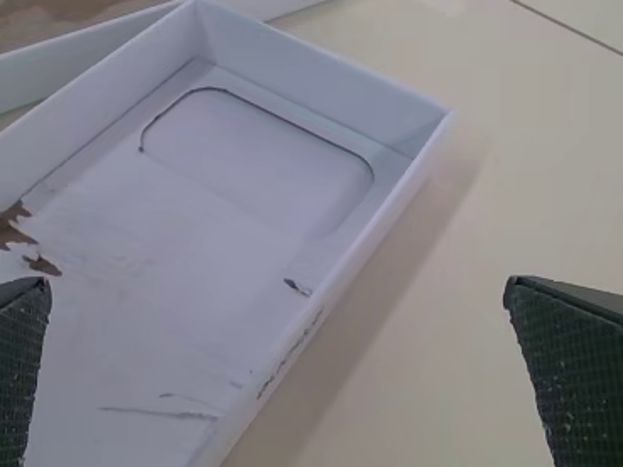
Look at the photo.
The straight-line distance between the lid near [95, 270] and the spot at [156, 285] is two centimetres.
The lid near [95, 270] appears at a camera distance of twenty-one centimetres.
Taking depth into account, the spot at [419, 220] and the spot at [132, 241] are ten centimetres apart.
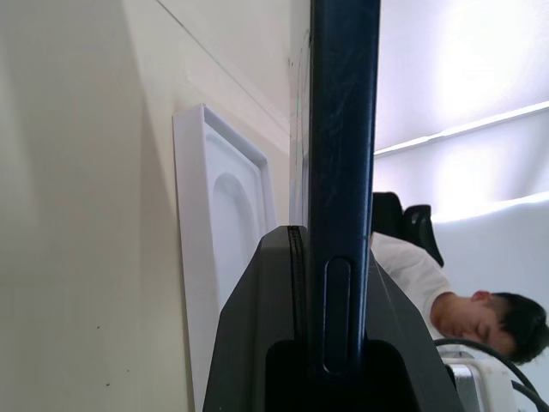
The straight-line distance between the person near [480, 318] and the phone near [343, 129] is one hundred five centimetres.
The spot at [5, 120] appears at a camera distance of thirteen centimetres.
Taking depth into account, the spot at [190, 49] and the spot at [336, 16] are twenty-seven centimetres apart.
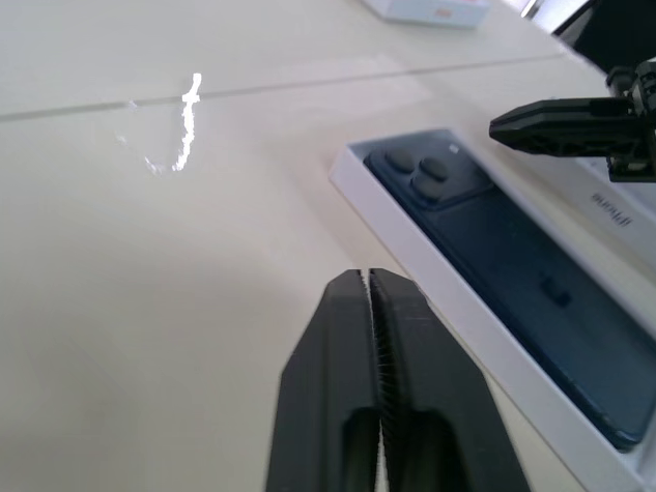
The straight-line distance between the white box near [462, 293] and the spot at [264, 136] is thirteen centimetres.
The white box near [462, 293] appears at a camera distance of sixteen centimetres.
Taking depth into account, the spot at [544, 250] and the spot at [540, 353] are six centimetres apart.
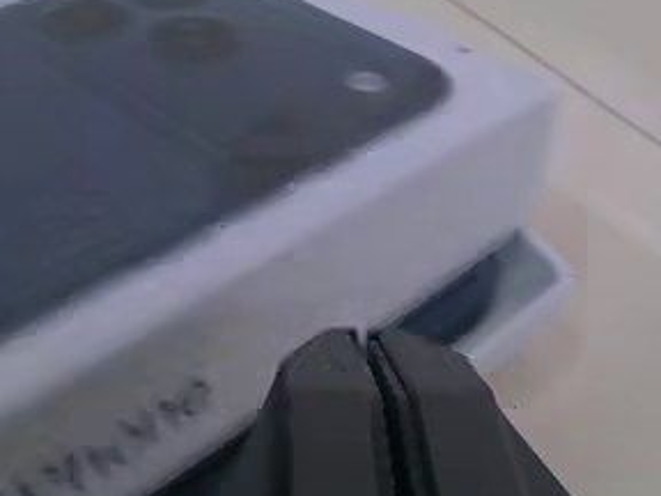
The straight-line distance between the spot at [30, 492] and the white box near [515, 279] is ten centimetres.
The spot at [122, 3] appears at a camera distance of sixteen centimetres.
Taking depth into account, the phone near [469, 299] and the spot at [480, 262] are one centimetre apart.
